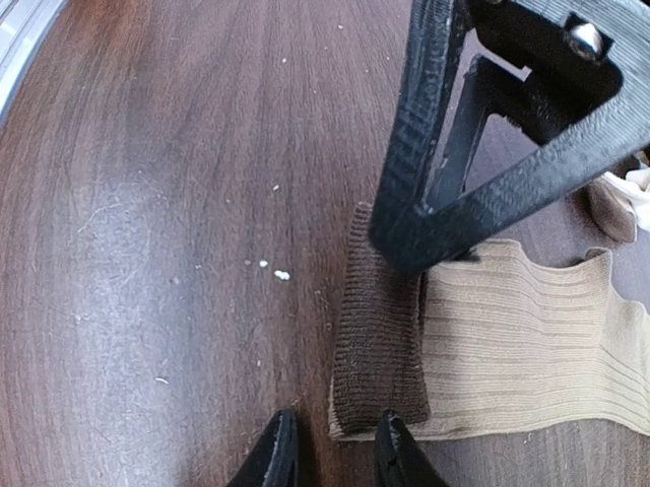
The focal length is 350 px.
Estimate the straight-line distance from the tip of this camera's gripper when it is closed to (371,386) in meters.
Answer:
0.017

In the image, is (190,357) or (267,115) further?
(267,115)

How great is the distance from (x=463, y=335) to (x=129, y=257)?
120mm

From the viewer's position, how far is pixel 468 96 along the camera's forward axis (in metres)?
0.111

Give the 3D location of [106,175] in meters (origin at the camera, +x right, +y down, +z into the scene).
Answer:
(-0.081, -0.024, 0.106)

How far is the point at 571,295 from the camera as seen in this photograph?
13.6cm

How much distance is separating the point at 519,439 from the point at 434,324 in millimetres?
68

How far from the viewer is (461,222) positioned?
0.068 m

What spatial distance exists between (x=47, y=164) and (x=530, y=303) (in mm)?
206

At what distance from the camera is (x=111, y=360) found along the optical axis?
87 millimetres

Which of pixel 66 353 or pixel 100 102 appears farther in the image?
pixel 100 102

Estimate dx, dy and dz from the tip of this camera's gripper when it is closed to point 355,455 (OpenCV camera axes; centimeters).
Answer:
(0.7, 1.4, 0.4)

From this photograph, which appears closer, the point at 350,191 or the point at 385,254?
the point at 385,254

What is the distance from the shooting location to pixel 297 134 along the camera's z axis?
132mm

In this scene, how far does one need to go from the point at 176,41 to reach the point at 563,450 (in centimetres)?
26.8

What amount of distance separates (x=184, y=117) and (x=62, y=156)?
52 mm

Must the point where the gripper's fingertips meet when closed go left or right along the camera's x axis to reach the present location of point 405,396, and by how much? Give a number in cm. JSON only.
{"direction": "right", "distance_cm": 2.3}

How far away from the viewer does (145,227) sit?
104 mm

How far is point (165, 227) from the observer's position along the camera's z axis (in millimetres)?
106

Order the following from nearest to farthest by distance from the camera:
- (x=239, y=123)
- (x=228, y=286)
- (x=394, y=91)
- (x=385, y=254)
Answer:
(x=385, y=254) < (x=228, y=286) < (x=239, y=123) < (x=394, y=91)

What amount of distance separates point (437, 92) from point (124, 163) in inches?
4.22

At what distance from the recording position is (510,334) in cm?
12.2

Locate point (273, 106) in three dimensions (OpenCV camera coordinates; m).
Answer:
(-0.023, -0.056, 0.135)

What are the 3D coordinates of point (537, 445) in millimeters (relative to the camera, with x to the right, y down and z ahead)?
(91, 89, 113)

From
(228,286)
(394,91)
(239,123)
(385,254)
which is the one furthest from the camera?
(394,91)

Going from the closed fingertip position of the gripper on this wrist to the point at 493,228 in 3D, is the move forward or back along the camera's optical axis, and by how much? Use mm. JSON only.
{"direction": "back", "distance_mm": 28}

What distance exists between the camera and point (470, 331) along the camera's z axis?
4.70 inches
